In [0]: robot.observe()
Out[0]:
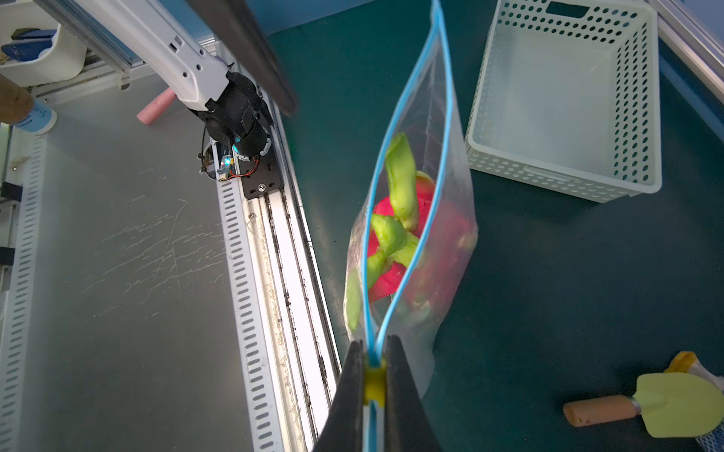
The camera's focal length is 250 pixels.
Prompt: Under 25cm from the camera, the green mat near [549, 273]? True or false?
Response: false

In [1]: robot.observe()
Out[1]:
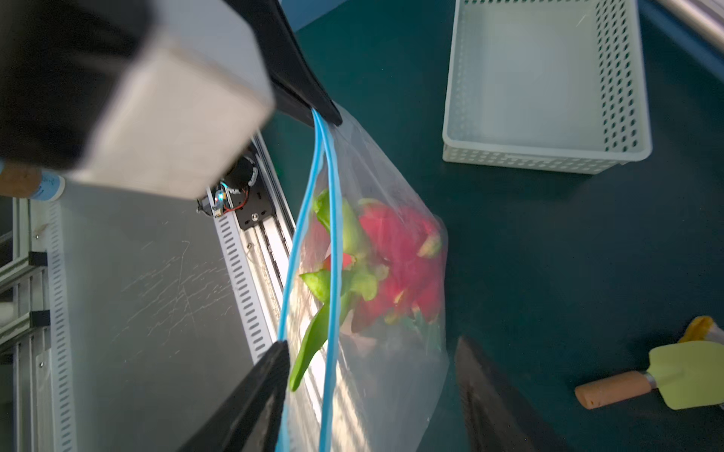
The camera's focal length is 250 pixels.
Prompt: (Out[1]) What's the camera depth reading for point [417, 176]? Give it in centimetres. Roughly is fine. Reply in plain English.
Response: 45cm, roughly.

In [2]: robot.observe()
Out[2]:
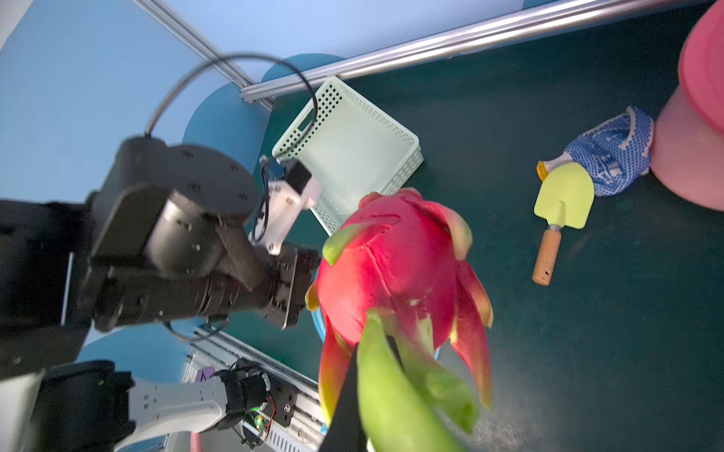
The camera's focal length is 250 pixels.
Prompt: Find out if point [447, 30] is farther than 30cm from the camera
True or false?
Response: true

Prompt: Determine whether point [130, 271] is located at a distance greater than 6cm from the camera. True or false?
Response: true

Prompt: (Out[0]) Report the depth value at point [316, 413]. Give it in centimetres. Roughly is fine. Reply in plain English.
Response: Its depth is about 36cm.

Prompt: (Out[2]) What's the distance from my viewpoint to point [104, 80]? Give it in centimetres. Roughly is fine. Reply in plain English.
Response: 55cm or so.

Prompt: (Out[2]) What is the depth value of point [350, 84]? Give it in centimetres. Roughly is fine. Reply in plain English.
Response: 72cm or so.

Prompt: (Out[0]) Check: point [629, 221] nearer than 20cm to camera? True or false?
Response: false

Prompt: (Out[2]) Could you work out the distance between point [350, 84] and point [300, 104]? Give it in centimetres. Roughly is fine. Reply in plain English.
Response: 19cm or so.

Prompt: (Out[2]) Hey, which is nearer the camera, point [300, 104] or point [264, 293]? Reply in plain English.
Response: Point [264, 293] sits closer.

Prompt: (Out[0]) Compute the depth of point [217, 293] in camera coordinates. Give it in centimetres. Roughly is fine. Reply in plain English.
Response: Depth: 41cm.

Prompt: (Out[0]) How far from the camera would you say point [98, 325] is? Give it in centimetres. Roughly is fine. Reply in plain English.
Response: 41cm from the camera.

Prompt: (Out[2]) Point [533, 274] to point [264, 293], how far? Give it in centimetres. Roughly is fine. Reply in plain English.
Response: roughly 39cm

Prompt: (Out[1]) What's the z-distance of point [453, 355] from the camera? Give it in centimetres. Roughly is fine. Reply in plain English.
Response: It's roughly 37cm from the lens.

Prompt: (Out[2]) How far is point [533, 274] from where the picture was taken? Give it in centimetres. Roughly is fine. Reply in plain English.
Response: Estimated at 39cm.

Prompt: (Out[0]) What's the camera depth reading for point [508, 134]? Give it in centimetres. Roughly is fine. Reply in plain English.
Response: The depth is 46cm.

